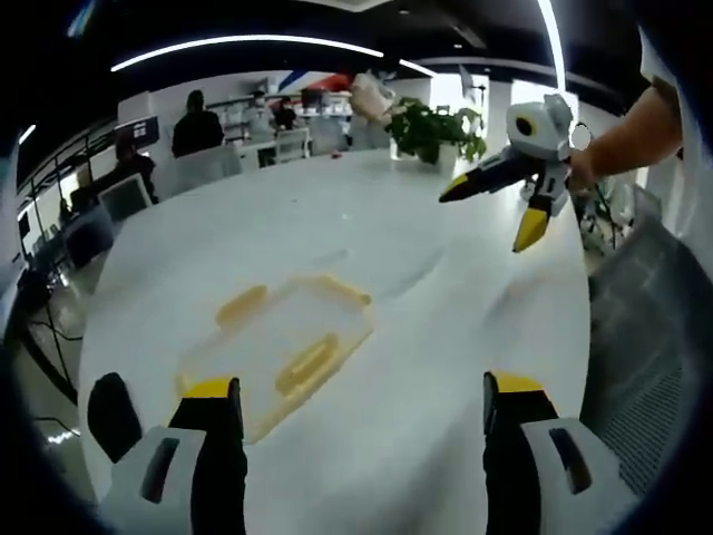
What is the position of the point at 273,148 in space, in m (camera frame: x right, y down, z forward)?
(-1.107, -1.491, 2.531)

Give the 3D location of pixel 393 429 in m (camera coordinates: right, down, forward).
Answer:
(0.022, 0.113, 0.137)

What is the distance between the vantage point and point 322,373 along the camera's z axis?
0.165 m

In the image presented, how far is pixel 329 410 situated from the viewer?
15.0cm

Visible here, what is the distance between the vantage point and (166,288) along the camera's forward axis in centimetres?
25.8

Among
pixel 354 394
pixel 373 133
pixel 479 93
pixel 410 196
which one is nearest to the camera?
pixel 354 394

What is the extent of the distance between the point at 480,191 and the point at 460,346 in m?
0.198

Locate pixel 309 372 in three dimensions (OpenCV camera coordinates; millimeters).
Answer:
(-38, 73, 153)

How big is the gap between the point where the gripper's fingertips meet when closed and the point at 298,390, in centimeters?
6.0

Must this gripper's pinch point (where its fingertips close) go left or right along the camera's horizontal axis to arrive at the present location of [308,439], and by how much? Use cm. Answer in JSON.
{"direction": "left", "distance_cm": 3.5}

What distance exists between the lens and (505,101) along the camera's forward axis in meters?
3.294

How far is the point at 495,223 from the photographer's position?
16.83 inches

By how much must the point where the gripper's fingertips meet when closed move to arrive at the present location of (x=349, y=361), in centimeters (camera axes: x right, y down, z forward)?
(-0.8, 2.7, 6.3)

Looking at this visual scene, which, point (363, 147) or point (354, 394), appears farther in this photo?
point (363, 147)

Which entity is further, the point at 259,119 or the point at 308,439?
the point at 259,119

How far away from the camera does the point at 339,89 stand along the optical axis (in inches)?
160.10

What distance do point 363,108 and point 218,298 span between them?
1507mm

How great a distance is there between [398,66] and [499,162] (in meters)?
1.783

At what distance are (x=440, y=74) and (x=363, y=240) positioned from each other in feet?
19.106

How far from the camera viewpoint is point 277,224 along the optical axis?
1.355ft

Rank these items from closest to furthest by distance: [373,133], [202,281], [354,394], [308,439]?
[308,439] < [354,394] < [202,281] < [373,133]

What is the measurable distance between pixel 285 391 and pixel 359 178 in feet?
2.125

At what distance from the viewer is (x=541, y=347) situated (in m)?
0.181

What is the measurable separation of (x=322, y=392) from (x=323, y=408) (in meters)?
0.014

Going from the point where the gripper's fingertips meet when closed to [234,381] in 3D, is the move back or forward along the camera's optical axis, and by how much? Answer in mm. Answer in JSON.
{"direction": "back", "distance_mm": 36}

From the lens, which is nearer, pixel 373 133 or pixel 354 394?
pixel 354 394

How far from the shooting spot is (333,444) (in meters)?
0.128
